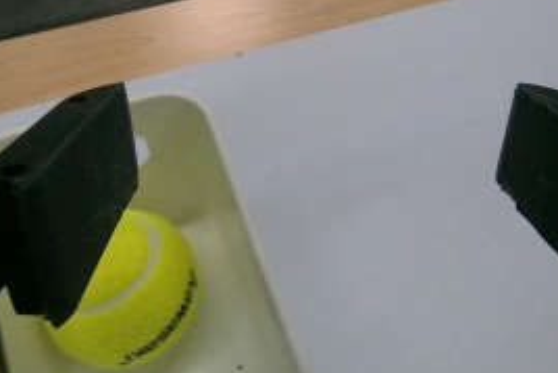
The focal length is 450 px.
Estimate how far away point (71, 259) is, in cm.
7.5
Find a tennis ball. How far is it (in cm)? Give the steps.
Position in the image: (132, 319)
Opposite edges: (88, 365), (180, 236)
Apparent size = √((180 - 88)² + (365 - 236)²) = 158 px
Real size ≈ 6.5 cm
Depth = focal length × real size / apparent size = 450 × 6.5 / 158 = 18.5 cm
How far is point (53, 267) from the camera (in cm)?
7.1
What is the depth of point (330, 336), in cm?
22.8
